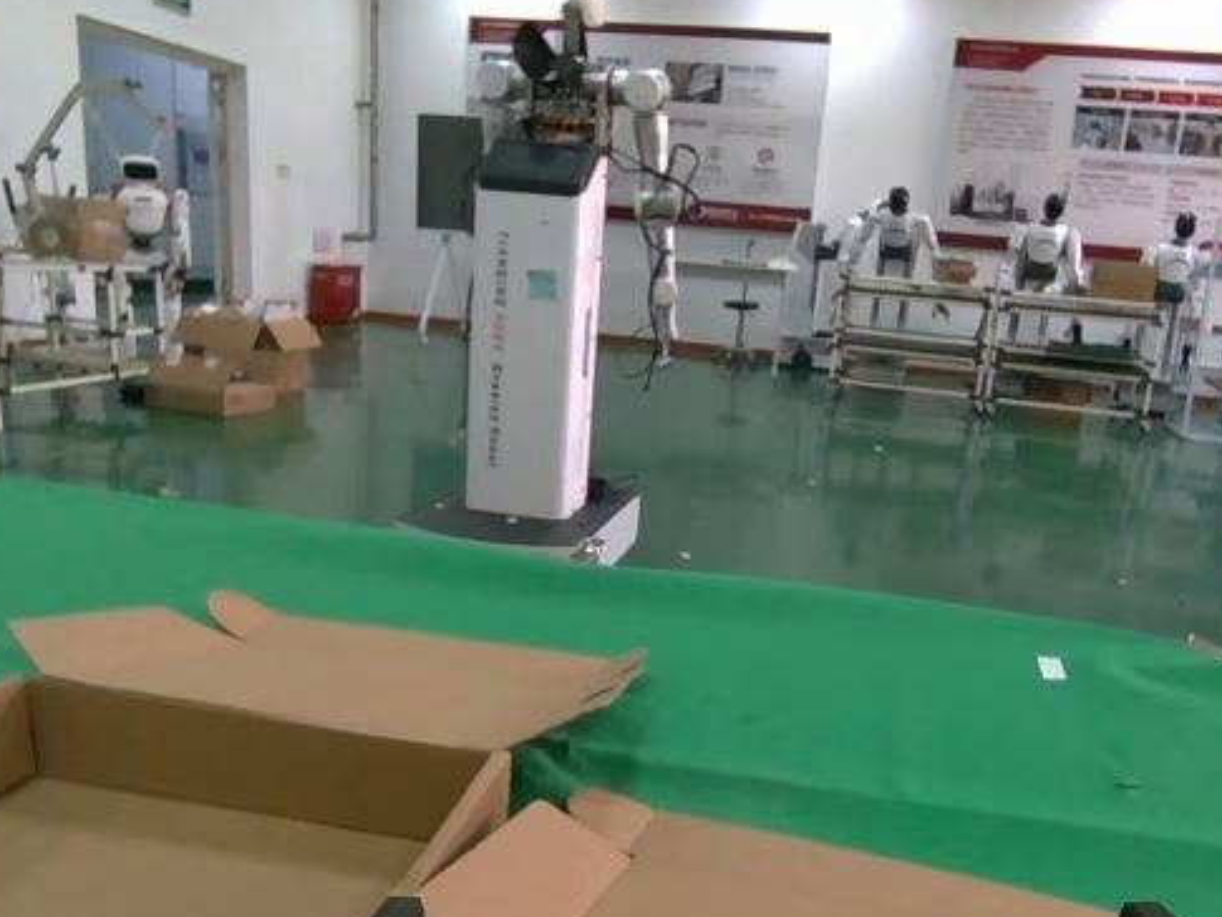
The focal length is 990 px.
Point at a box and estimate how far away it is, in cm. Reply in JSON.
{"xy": [1119, 280], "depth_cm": 555.5}
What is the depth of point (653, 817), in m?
0.484
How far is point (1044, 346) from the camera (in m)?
5.677
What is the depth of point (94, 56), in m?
5.225
